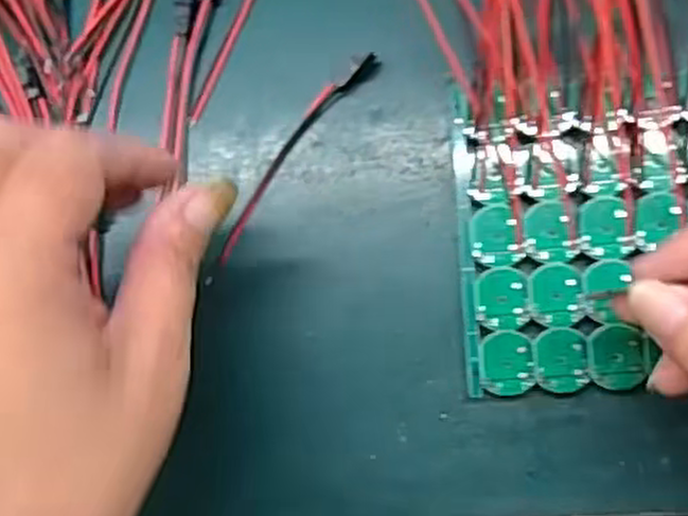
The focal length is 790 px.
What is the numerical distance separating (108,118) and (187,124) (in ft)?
0.10

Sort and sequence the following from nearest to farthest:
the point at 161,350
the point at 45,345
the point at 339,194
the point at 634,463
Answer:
the point at 45,345 < the point at 161,350 < the point at 634,463 < the point at 339,194

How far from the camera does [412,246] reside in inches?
11.25

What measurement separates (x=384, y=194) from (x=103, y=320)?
116 millimetres

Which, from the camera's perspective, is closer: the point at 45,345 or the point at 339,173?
the point at 45,345

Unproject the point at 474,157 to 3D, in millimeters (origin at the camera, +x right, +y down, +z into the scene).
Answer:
(46, -35, 277)

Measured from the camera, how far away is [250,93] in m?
0.30

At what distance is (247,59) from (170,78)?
0.03 meters

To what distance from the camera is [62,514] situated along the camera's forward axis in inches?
7.65

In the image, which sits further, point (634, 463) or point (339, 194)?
point (339, 194)

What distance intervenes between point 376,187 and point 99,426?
0.14 metres

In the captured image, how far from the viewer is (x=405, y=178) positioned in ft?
0.95

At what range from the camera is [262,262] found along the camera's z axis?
0.958 ft

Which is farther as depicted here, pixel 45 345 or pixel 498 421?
pixel 498 421

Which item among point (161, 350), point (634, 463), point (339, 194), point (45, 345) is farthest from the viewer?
point (339, 194)

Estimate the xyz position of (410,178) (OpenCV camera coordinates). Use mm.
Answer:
(25, -29, 289)

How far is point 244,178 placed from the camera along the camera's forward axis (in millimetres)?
299

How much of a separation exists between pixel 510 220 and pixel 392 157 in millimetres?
50

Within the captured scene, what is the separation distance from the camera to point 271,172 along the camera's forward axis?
29.8cm

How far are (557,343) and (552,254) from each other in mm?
31

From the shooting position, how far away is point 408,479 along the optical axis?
0.28 meters

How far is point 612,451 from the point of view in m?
0.27

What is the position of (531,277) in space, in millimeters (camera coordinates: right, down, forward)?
(65, 7, 270)
